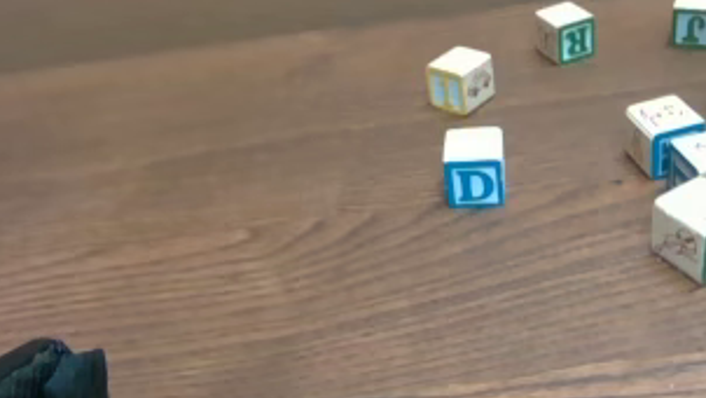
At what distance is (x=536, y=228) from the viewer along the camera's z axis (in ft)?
1.220

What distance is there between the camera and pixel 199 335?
0.358 meters

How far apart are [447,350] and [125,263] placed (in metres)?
0.183

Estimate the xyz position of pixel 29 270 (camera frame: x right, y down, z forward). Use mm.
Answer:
(-166, 35, 424)

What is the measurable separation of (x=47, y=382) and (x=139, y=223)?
1.167 feet

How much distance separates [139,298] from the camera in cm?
38.8

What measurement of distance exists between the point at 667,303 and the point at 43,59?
0.570 metres

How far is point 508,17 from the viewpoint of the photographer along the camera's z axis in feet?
1.917

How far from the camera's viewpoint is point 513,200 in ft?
1.295

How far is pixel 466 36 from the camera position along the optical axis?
56.8 centimetres

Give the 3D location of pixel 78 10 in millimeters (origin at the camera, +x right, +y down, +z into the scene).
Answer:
(-227, -158, 653)

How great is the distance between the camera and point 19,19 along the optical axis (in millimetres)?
664

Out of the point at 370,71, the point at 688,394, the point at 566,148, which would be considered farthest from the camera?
the point at 370,71

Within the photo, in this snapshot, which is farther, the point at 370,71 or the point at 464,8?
the point at 464,8

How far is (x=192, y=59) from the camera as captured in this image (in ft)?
2.017

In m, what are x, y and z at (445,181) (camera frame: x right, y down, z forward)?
(0.049, -0.009, 0.393)

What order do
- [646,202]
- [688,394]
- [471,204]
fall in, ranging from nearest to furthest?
[688,394] < [646,202] < [471,204]

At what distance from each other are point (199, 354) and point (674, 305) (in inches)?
8.07

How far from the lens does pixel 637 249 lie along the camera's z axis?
1.132 ft

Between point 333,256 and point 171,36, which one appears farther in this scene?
point 171,36

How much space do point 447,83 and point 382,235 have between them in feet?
0.409

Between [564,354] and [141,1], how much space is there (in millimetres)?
482

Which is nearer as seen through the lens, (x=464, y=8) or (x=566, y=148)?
(x=566, y=148)
